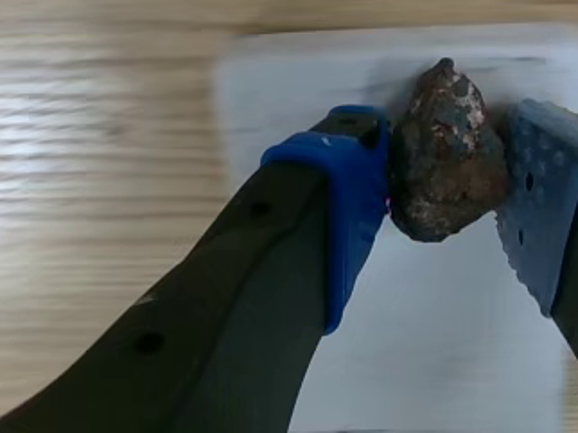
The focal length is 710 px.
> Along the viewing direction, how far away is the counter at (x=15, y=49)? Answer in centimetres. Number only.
12.4
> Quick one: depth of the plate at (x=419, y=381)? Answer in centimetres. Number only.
13.8
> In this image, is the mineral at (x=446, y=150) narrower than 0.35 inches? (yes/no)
no
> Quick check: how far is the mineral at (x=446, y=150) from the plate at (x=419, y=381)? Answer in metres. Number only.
0.050
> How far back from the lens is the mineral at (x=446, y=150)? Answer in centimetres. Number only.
11.9
